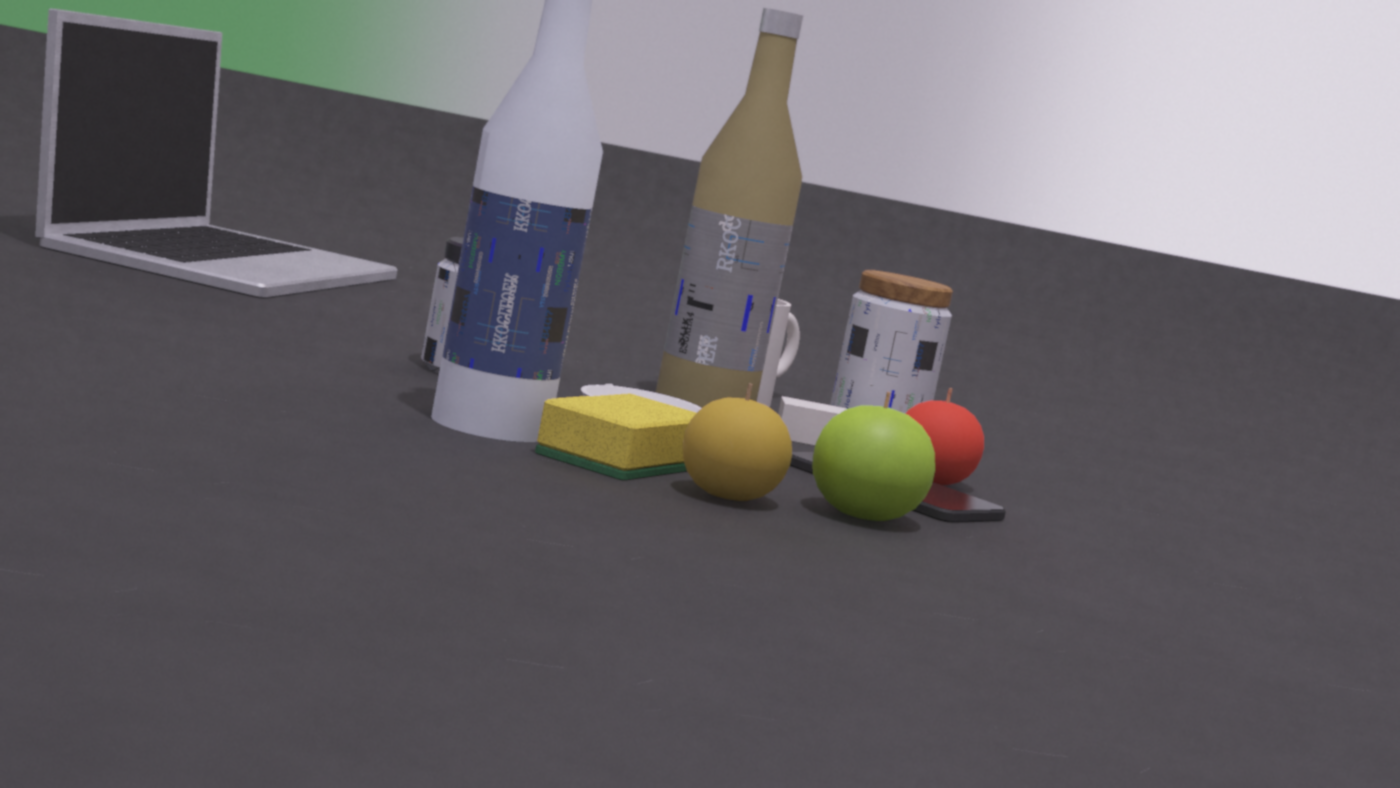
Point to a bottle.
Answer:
(738, 235)

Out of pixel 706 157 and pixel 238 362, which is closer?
pixel 238 362

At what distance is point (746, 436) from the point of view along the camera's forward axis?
4.025ft

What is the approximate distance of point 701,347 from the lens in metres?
1.524

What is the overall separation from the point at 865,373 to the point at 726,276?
13.2 cm

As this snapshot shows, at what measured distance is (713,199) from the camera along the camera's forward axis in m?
1.515

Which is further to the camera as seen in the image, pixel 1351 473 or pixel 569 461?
pixel 1351 473

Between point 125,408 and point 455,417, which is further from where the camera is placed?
point 455,417

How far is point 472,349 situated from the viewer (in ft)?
4.253

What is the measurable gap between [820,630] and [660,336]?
97.3 cm

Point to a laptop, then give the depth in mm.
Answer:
[154, 163], 1889 mm

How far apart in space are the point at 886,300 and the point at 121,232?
70.2cm

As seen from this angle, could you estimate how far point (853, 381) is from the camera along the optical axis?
5.127 feet

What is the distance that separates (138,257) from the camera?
1.704 meters

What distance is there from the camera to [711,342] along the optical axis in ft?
4.995

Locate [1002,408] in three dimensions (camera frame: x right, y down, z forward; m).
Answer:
(0.279, 0.013, 1.921)

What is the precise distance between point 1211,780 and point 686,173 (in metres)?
4.272

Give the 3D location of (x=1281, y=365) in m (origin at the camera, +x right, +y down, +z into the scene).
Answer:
(0.833, -0.041, 2.989)

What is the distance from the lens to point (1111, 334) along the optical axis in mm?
2940
